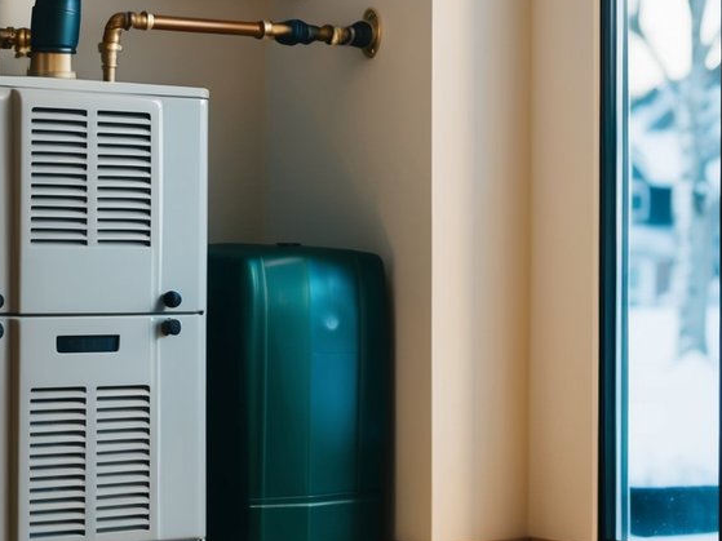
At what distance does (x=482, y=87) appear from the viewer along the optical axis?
11.9ft

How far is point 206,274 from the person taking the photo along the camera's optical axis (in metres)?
3.41

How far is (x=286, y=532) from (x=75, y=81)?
39.0 inches

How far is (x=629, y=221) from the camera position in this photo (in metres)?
3.49

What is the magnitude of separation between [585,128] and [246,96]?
0.92 m

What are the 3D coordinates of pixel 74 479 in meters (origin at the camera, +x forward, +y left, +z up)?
(3.21, 0.52, -0.38)

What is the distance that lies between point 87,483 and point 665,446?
3.70 feet

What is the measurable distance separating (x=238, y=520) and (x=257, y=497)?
65mm

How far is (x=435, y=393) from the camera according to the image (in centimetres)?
354

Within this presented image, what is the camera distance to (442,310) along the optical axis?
355cm

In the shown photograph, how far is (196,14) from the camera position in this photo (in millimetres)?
3991

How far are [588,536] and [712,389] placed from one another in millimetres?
444

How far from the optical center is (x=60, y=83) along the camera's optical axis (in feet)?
10.5

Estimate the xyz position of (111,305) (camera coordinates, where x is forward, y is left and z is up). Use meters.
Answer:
(3.23, 0.46, -0.06)

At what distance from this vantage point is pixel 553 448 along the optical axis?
3.62 meters

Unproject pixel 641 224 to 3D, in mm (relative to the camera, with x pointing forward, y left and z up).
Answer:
(3462, -570, 94)

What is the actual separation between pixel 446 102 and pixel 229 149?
2.23 feet

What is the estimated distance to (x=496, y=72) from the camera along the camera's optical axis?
363 centimetres
